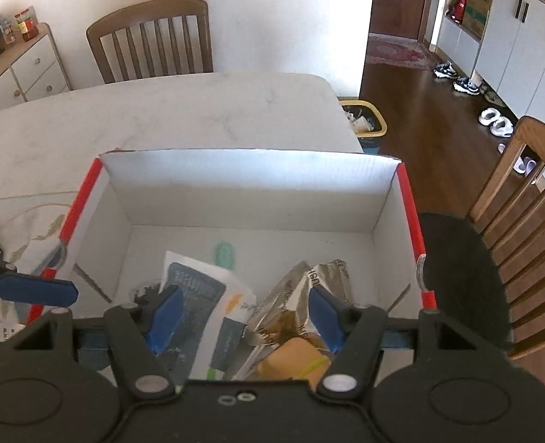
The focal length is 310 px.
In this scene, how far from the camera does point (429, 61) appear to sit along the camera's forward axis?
224.7 cm

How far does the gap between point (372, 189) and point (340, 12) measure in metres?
1.054

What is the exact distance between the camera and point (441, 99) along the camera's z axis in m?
1.922

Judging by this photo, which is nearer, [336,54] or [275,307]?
[275,307]

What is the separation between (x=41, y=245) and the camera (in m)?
0.333

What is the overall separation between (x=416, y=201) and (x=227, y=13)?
1.143 m

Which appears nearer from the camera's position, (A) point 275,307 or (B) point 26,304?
(A) point 275,307

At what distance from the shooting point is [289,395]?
54 millimetres

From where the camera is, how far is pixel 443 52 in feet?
7.463

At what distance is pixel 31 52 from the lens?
2.703 ft

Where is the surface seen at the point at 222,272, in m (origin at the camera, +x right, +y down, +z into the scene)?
(-0.039, 0.040, 0.247)

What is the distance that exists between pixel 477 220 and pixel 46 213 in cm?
96.6

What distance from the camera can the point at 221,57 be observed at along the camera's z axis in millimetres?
1147

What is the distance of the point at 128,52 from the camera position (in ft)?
3.298

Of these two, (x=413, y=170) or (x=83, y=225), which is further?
(x=413, y=170)

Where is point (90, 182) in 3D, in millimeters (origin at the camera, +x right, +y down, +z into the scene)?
(-164, -35, 253)

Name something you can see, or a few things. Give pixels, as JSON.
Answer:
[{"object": "wooden chair", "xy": [532, 225]}]

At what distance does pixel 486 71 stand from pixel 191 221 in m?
2.445
